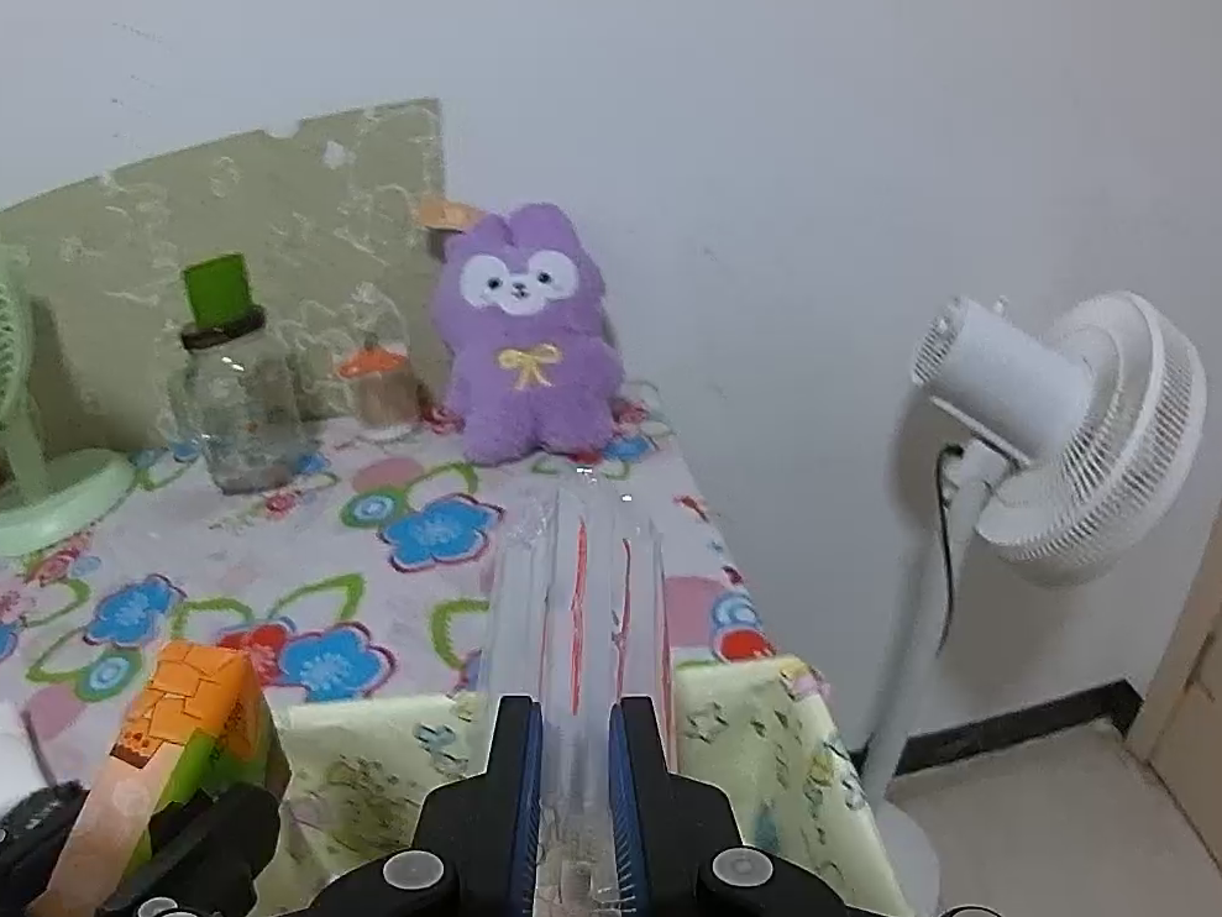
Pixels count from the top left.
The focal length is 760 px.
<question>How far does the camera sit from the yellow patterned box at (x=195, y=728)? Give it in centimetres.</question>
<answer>Its depth is about 13.2cm.</answer>
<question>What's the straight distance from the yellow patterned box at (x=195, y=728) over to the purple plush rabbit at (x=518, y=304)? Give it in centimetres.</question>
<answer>I'd say 48.8cm.</answer>
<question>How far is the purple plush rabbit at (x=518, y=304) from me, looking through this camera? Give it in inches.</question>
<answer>22.4in or so.</answer>
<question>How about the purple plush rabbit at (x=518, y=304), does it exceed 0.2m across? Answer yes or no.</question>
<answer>no</answer>
